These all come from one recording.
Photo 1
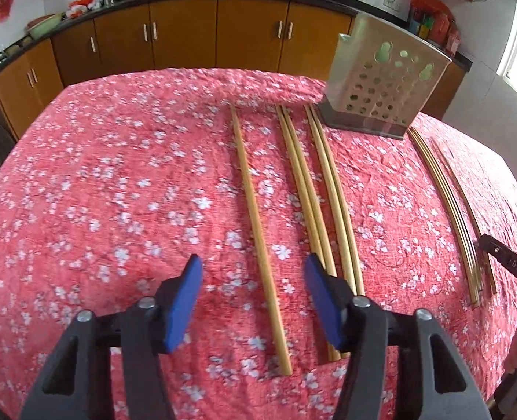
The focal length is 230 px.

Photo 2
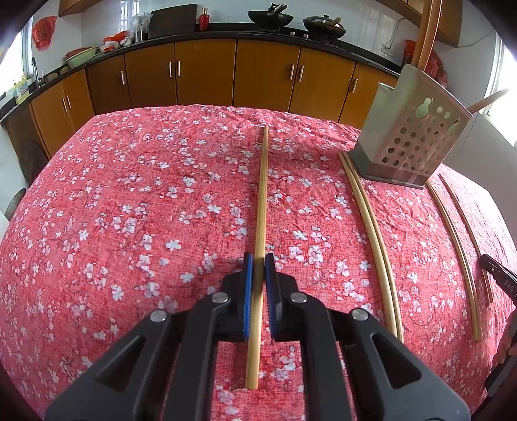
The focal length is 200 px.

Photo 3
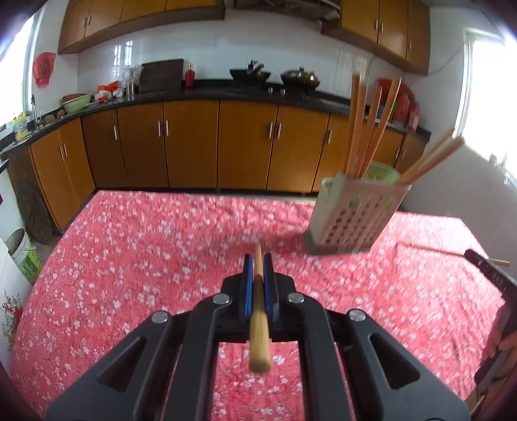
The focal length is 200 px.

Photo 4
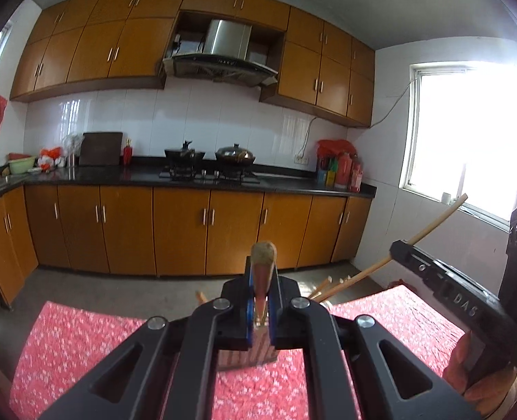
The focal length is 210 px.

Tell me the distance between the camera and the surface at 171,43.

Roughly 1.151 m from the viewpoint.

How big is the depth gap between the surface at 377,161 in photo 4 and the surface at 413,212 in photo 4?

Around 0.386 m, I think.

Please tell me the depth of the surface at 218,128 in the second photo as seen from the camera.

Approximately 0.231 m.

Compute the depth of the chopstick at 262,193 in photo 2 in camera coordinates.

0.163 m from the camera.

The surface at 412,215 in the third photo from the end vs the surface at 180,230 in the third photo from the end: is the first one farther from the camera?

yes

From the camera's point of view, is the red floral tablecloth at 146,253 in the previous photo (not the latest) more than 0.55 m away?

no

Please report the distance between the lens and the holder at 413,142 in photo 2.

0.159 m, roughly.

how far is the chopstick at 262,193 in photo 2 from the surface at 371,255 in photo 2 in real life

Roughly 0.104 m.

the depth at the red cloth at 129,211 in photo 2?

Roughly 0.141 m.

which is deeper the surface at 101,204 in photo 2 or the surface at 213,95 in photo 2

The surface at 213,95 in photo 2 is farther.

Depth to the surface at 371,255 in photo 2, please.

0.140 m from the camera.

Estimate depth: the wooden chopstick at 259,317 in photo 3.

Its depth is about 0.069 m.

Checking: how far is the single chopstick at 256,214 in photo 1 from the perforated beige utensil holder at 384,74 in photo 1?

About 0.197 m.

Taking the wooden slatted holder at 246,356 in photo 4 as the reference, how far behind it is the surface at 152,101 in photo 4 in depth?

About 1.144 m.

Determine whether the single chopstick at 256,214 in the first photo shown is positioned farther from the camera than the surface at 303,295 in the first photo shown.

yes

